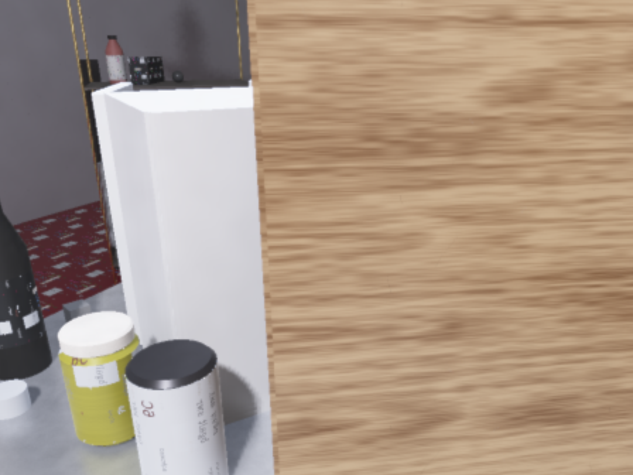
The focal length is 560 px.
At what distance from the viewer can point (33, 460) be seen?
0.490 m

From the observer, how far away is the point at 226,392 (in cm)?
51.8

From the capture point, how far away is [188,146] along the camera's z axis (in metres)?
0.438

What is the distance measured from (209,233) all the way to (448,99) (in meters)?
0.266

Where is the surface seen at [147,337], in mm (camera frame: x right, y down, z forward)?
(-185, 110, 617)

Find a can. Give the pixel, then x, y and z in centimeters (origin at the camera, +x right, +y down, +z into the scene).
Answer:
[178, 424], at (-9.8, 13.4, 39.6)

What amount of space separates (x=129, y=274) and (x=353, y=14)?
1.583 feet

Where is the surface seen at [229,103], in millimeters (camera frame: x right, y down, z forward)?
(-72, -111, 475)

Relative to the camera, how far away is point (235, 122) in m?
0.450

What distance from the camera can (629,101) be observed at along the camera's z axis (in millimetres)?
261

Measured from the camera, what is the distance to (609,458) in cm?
33.4

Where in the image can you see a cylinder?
(9, 399)

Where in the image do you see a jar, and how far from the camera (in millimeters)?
[99, 375], 475 millimeters

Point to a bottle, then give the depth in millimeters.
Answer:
(0, 279), 575 millimeters

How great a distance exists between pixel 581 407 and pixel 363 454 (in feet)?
0.435

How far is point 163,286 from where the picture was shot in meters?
0.478

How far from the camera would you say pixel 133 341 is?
501 mm
